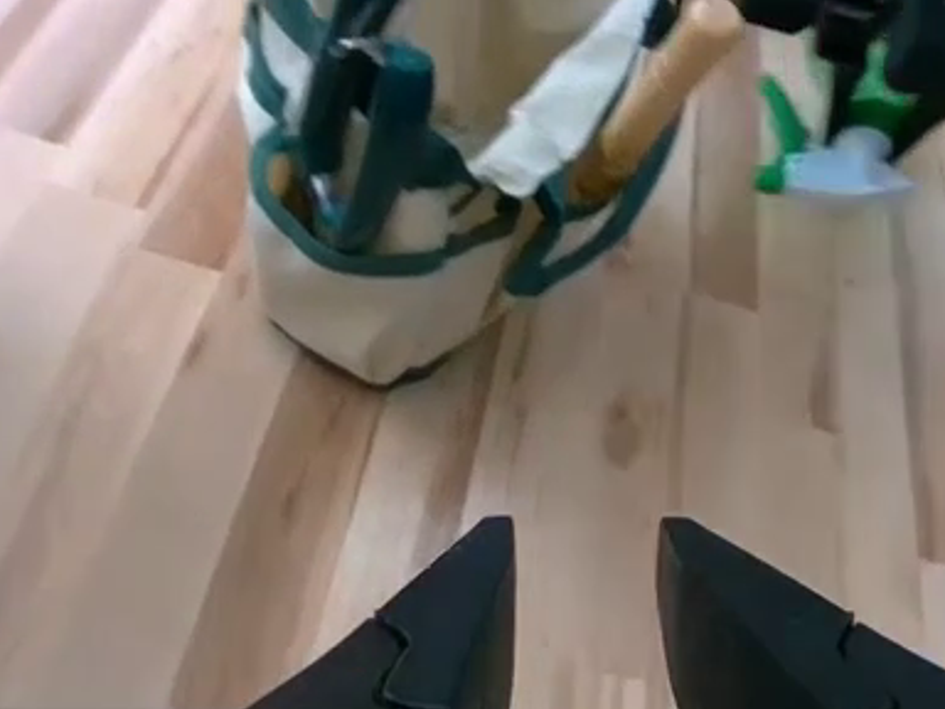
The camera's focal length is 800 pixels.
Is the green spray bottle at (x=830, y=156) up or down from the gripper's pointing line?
up

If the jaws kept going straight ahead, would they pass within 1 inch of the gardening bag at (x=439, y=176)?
no

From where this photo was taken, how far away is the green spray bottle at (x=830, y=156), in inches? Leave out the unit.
17.1

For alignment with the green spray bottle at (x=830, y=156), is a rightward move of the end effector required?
yes

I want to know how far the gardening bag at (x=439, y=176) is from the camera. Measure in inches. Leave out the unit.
9.4

